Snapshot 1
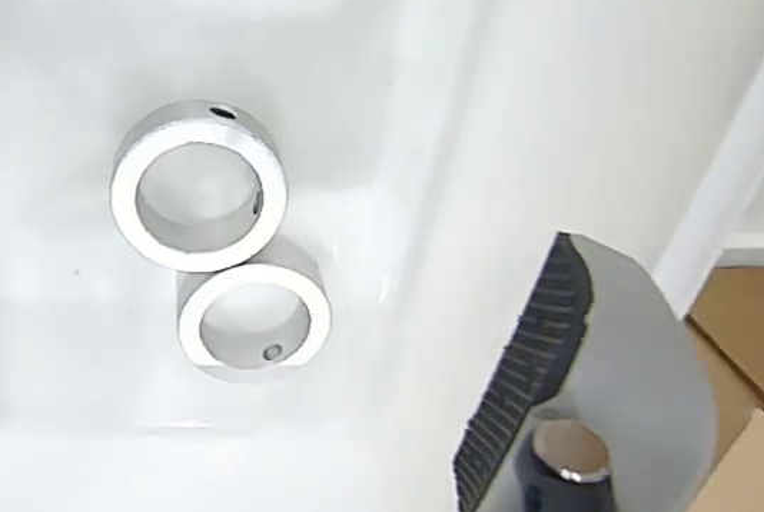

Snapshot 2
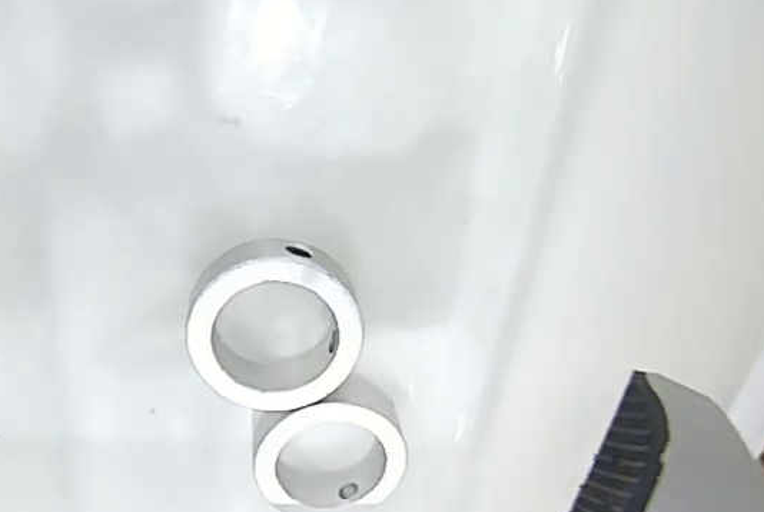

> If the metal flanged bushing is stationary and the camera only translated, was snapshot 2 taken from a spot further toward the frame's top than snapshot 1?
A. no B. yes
B. yes
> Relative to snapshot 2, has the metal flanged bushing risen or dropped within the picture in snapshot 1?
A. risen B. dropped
A. risen
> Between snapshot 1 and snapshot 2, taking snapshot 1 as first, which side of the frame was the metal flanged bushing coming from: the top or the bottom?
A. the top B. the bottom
A. the top
